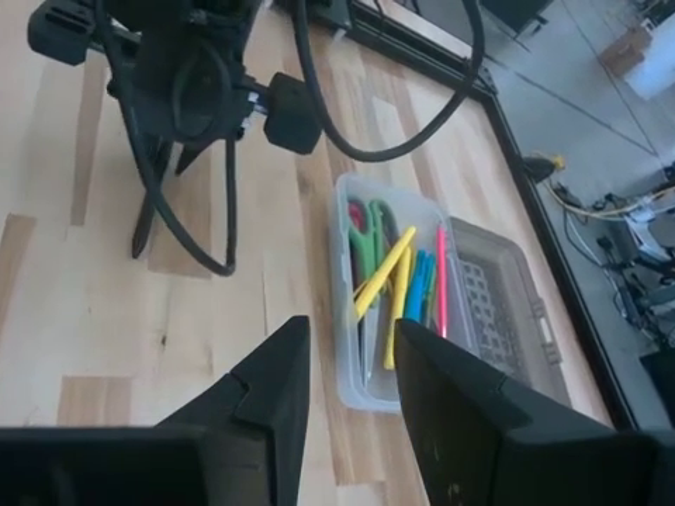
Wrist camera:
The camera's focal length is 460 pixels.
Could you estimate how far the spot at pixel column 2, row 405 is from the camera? 227 millimetres
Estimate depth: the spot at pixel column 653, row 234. 3291 millimetres
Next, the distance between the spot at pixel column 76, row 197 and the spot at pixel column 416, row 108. 477 millimetres
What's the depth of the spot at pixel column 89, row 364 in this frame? 261 millimetres
